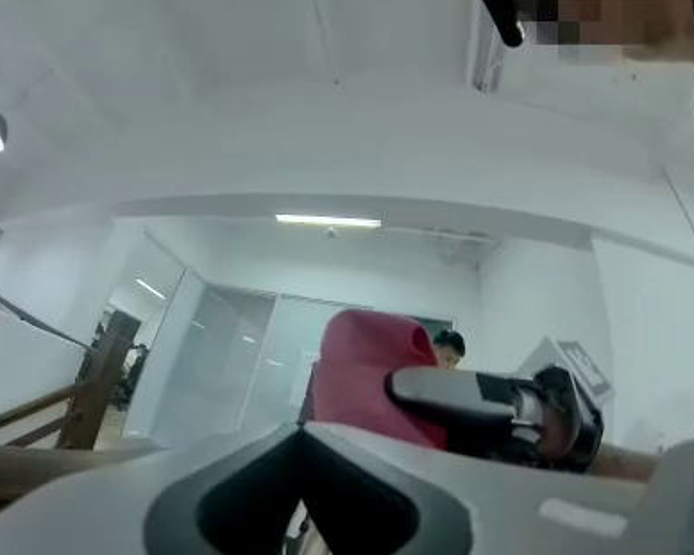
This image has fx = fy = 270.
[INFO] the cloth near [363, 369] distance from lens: 0.16 m
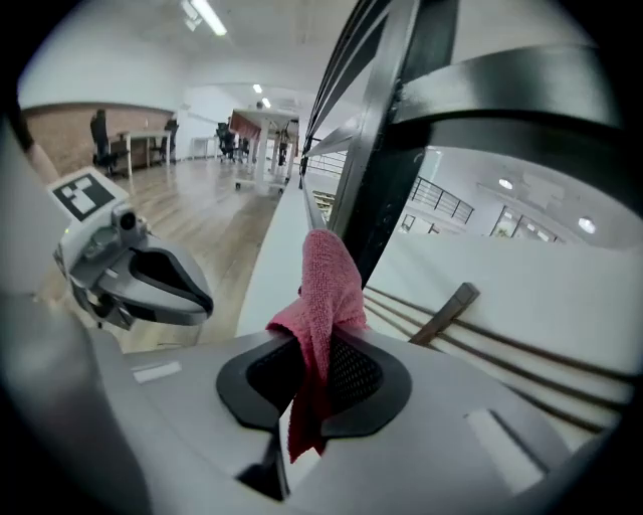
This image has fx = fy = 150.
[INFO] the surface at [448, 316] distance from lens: 0.99 m
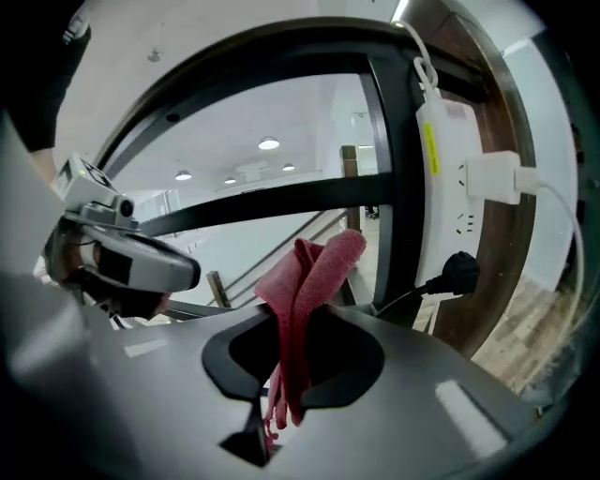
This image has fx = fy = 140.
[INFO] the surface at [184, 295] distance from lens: 2.11 m
